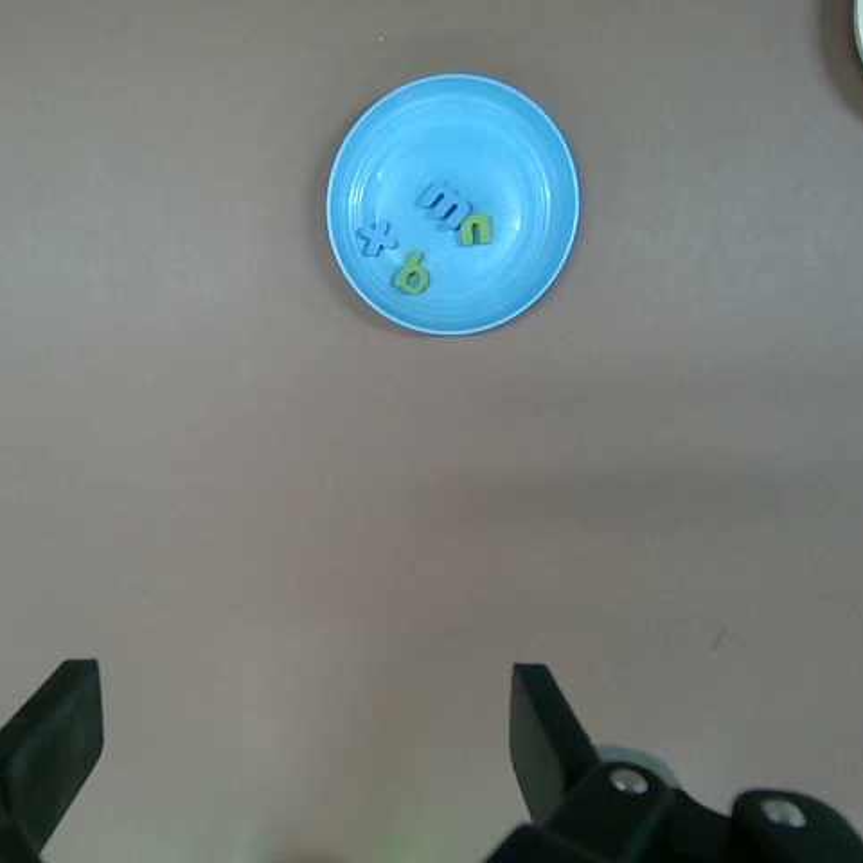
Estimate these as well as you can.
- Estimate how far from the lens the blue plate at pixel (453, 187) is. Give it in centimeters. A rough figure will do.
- 57 centimeters.
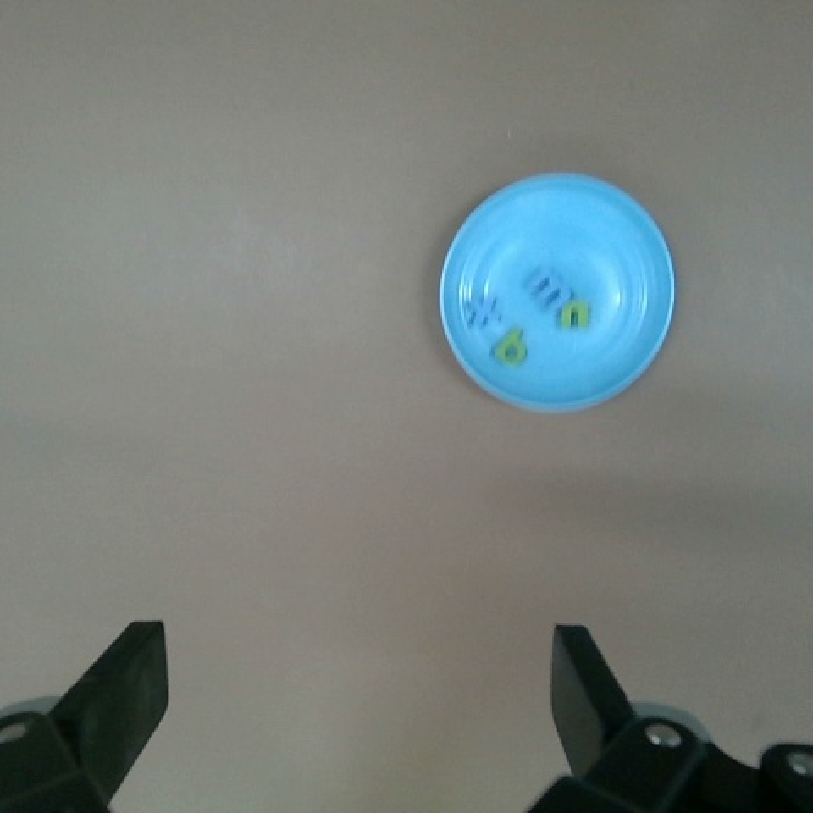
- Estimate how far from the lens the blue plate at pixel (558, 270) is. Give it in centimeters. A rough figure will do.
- 58 centimeters.
